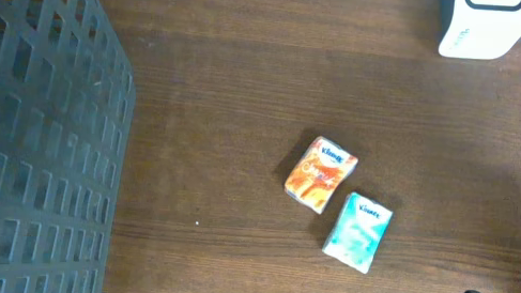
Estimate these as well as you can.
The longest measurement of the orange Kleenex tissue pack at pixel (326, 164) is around 3.1 inches.
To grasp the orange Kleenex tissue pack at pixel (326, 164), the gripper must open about 2.0 inches.
